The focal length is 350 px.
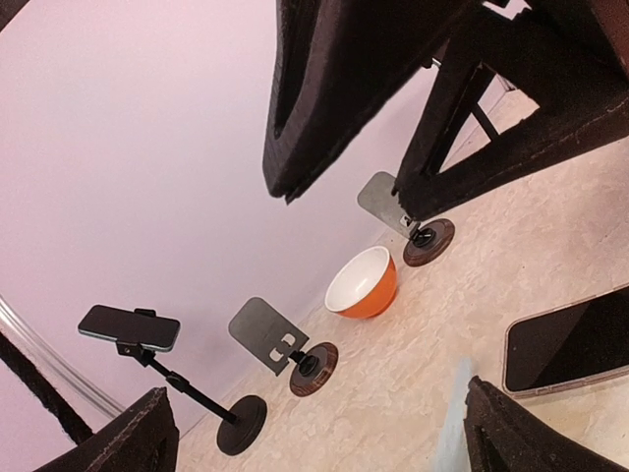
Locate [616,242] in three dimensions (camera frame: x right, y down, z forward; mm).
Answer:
(283, 5, 240)

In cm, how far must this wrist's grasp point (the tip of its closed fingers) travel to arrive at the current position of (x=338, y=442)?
30.4

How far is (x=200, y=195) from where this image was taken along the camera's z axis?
607 millimetres

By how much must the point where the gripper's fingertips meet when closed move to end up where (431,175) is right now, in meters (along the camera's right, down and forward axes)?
(0.036, -0.070, 0.013)

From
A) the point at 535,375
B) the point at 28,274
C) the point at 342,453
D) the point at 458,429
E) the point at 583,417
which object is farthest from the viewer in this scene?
the point at 28,274

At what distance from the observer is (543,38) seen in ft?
0.21

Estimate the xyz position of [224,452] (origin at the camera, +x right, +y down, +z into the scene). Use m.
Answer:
(-0.141, 0.336, 0.455)

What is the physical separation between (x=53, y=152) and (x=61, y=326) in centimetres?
35.1

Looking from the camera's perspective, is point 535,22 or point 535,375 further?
point 535,375

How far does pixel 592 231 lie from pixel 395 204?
0.27 m

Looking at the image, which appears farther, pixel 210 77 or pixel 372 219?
pixel 372 219

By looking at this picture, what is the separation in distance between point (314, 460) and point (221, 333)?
1.206 ft

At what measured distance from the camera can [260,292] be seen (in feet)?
2.16

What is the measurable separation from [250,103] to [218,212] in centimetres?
21.0

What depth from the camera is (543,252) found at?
316mm

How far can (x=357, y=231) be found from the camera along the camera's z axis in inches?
27.00

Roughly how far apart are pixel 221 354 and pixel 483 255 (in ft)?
1.71

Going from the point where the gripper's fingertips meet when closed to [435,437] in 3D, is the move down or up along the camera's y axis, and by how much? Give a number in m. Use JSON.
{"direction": "down", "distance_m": 0.126}

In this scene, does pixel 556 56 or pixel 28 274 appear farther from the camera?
pixel 28 274

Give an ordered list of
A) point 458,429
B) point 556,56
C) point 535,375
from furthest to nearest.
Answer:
1. point 458,429
2. point 535,375
3. point 556,56

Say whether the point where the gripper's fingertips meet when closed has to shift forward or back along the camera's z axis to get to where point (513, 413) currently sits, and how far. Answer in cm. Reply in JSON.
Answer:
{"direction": "back", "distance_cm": 2.5}

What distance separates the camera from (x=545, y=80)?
0.07 m

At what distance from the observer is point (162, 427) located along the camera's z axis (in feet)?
0.28

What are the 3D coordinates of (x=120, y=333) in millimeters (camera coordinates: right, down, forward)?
(-267, 133, 412)

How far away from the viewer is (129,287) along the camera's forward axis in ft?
1.95

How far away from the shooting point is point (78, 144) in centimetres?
53.6

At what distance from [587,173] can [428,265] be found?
252mm
